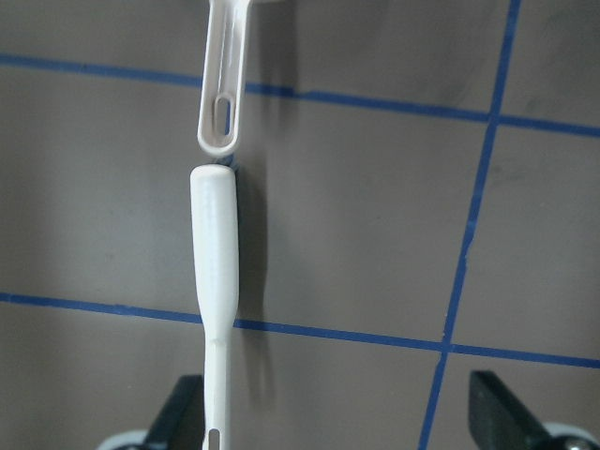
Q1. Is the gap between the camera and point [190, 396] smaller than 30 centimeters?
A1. yep

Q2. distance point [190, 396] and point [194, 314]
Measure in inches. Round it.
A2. 13 inches

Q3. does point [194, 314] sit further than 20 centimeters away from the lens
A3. yep

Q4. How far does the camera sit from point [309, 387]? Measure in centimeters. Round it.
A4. 47 centimeters

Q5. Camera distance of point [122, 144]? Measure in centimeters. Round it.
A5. 41 centimeters

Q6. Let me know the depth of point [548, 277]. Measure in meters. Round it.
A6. 0.44 meters

